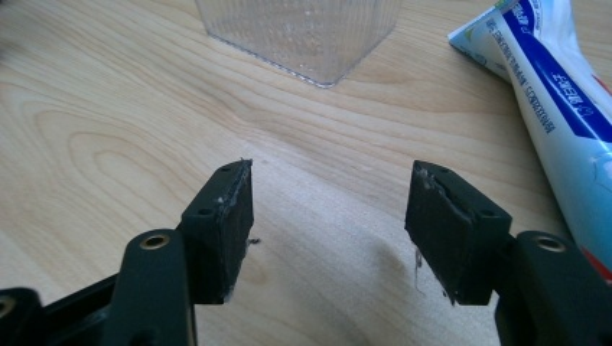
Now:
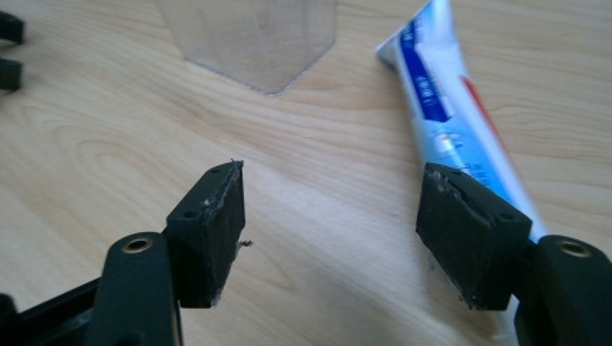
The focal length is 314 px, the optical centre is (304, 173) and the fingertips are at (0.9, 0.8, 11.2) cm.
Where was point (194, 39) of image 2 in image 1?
[218, 10]
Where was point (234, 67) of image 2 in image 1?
[273, 47]
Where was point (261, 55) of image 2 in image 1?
[309, 35]
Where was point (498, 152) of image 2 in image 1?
out of view
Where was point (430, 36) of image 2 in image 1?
[548, 21]
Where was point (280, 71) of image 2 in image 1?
[335, 57]
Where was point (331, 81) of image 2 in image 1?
[397, 73]
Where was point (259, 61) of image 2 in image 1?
[305, 42]
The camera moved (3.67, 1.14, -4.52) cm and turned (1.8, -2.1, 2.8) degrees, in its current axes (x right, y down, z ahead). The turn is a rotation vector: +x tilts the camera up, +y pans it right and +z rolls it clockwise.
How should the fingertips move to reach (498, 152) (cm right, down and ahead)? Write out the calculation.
Same point in image 1: out of view, so can't triangulate
Estimated depth ~ 13.2 cm
Right of the camera = (x - centre x) * depth / focal length = (498 - 304) * 13.2 / 314 = 8.2 cm
Down from the camera = (y - centre y) * depth / focal length = (152 - 173) * 13.2 / 314 = -0.9 cm
Offset = (right, down, depth) - fingertips = (8.2, -0.9, 13.2) - (0.9, 0.8, 11.2) = (7.3, -1.7, 2.0) cm
Between the fingers? no
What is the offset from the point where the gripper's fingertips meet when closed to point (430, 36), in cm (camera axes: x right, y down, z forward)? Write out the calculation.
Same point in image 1: (548, 21)
Lens distortion: small
Corrected for the turn = (548, 21) rotated by (-1.8, 2.1, -2.8) degrees = (555, 17)
Shift in x = 555 - 430 = 125 px
Pixels from centre = 555 - 304 = 251 px
Depth = (focal length * move right - pixels from centre * move ahead) / shift = (314 * 3.67 - 251 * (-4.52)) / 125 = (1152.38 - (-1134.52)) / 125 = 2286.9 / 125 = 18.3 cm
Right of the camera = (x - centre x) * depth / focal length = (430 - 304) * 18.3 / 314 = 7.3 cm
Down from the camera = (y - centre y) * depth / focal length = (36 - 173) * 18.3 / 314 = -8.0 cm
Offset = (right, down, depth) - fingertips = (7.3, -8.0, 18.3) - (0.9, 0.8, 11.2) = (6.4, -8.8, 7.1) cm
Between the fingers? no
